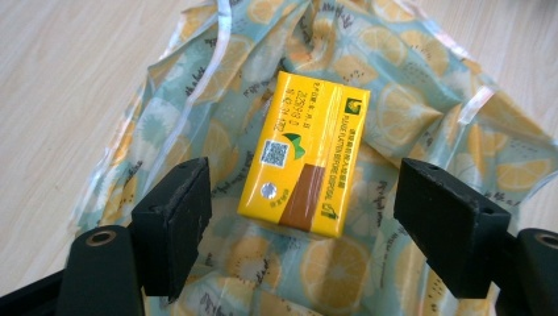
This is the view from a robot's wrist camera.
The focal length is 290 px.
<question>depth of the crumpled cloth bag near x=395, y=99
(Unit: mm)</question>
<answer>184 mm</answer>
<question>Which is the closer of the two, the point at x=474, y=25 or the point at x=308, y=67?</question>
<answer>The point at x=308, y=67</answer>
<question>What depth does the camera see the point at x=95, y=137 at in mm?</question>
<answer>235 mm</answer>
